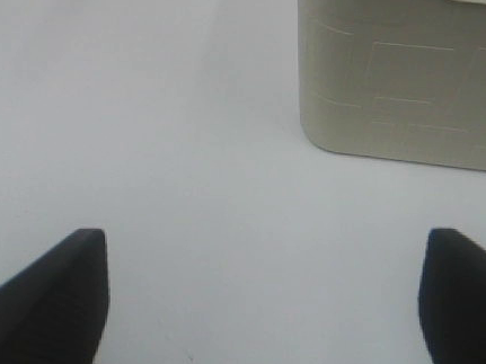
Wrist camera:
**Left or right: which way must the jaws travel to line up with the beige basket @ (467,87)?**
right

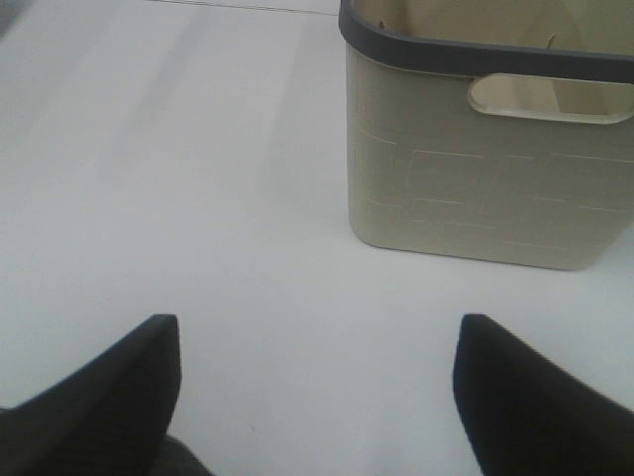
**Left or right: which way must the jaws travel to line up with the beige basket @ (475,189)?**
right

